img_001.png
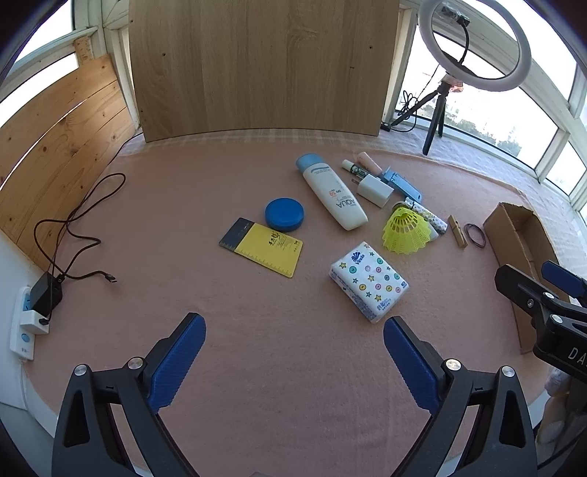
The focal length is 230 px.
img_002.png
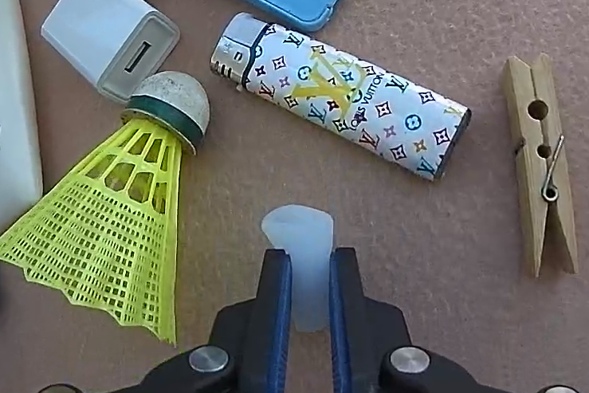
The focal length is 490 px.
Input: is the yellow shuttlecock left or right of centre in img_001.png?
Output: Right
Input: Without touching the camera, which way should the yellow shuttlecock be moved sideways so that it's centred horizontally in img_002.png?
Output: Right
